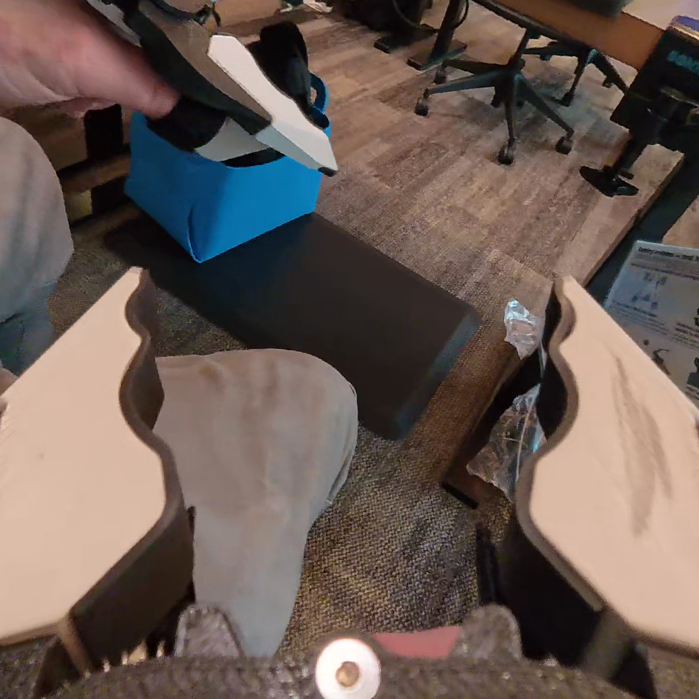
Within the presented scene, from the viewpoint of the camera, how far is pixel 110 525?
0.231 feet

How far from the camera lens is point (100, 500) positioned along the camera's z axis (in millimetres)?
73

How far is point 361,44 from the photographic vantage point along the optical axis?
8.051ft

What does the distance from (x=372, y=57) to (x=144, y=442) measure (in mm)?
2656

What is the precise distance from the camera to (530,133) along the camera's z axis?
227.1cm

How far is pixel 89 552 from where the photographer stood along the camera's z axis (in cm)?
6.7

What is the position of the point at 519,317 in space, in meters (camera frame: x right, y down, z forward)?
(0.424, -0.082, 1.359)

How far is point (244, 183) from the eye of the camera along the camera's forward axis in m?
1.11

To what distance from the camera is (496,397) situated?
3.902 feet

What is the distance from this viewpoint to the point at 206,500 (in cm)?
30.3

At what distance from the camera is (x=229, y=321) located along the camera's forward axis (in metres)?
1.16

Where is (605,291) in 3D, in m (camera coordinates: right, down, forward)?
(0.430, -0.099, 0.908)

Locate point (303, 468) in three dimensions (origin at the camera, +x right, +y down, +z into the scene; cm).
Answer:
(-3.1, 7.8, 36.2)

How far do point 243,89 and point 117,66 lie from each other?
51mm
